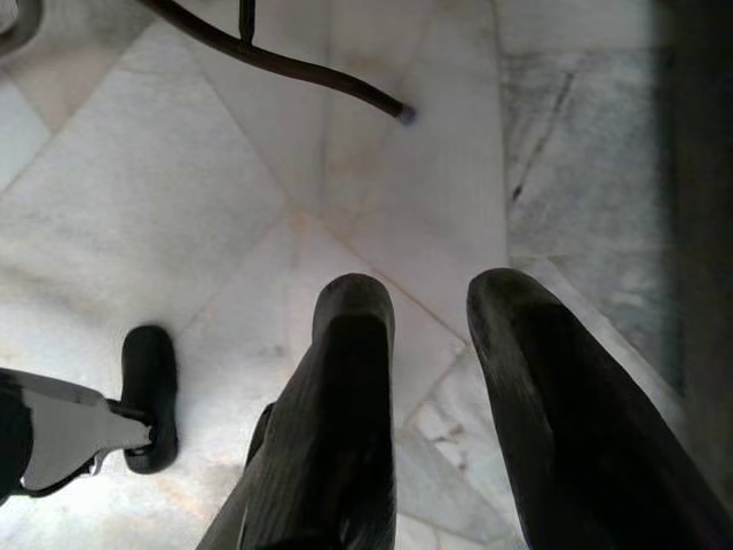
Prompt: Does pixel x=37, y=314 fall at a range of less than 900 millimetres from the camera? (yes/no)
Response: Yes.

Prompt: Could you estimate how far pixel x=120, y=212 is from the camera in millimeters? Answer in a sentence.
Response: The estimated depth of pixel x=120, y=212 from the camera is 648 millimetres.

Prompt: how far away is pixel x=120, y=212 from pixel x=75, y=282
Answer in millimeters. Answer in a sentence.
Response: A string stretched from pixel x=75, y=282 to pixel x=120, y=212 would measure 117 millimetres.

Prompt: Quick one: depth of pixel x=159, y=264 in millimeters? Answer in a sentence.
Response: The image puts pixel x=159, y=264 at a depth of 645 millimetres.

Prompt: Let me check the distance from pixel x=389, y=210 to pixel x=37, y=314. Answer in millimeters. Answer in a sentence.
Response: Between pixel x=389, y=210 and pixel x=37, y=314, the distance is 516 millimetres.

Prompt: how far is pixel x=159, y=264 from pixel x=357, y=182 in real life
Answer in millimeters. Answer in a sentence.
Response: The distance from pixel x=357, y=182 to pixel x=159, y=264 is 300 millimetres.

